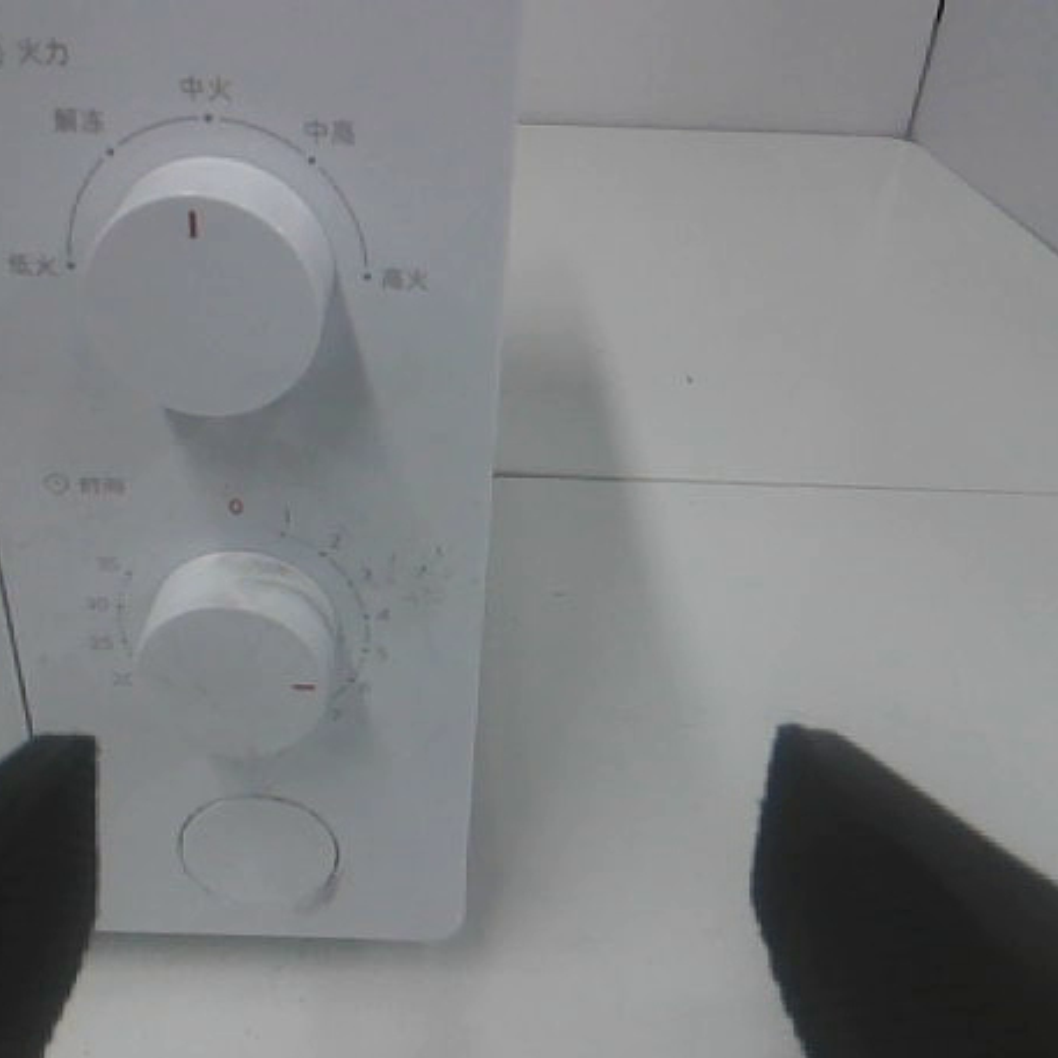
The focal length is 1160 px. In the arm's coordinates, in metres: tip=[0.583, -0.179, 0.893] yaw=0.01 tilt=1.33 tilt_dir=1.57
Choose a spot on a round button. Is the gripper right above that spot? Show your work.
Round button: at (251, 848)
Spot straight below the gripper: below the picture
Offset right in the picture ≈ -0.029 m
Offset up in the picture ≈ 0.089 m
Picture right, in the arm's axes = (cos(yaw), sin(yaw)) = (cos(0.01), sin(0.01)) = (1.000, 0.010)
Picture up, in the arm's axes = (-sin(yaw), cos(yaw)) = (-0.010, 1.000)
Move = offset right · picture right + offset up · picture up = -0.029 · (1.000, 0.010) + 0.089 · (-0.010, 1.000) = (-0.030, 0.089) m
Goal = tip + move = (0.583, -0.179) + (-0.030, 0.089) = (0.553, -0.090) m
Distance to move = √((-0.030)² + 0.089²) = 0.094 m
Lined up (within 0.02 m)? 0.094 ≥ 0.02, so no
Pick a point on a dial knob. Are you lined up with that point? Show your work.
Dial knob: at (209, 272)
Spot straight below the gripper: below the picture
Offset right in the picture ≈ -0.033 m
Offset up in the picture ≈ 0.081 m
Picture right, in the arm's axes = (cos(yaw), sin(yaw)) = (cos(0.01), sin(0.01)) = (1.000, 0.010)
Picture up, in the arm's axes = (-sin(yaw), cos(yaw)) = (-0.010, 1.000)
Move = offset right · picture right + offset up · picture up = -0.033 · (1.000, 0.010) + 0.081 · (-0.010, 1.000) = (-0.034, 0.081) m
Goal = tip + move = (0.583, -0.179) + (-0.034, 0.081) = (0.549, -0.098) m
Distance to move = √((-0.034)² + 0.081²) = 0.088 m
Lined up (within 0.02 m)? 0.088 ≥ 0.02, so no
